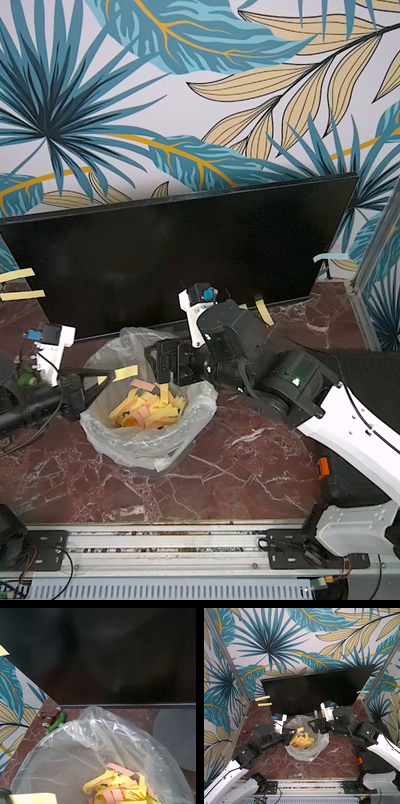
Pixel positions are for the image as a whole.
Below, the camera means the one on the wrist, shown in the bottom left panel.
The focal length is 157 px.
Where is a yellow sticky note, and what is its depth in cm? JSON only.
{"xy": [34, 800], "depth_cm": 15.9}
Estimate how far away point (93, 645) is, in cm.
20.6
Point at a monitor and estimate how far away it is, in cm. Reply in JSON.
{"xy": [155, 637], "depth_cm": 17.6}
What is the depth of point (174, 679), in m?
0.22
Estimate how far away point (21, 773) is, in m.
0.25
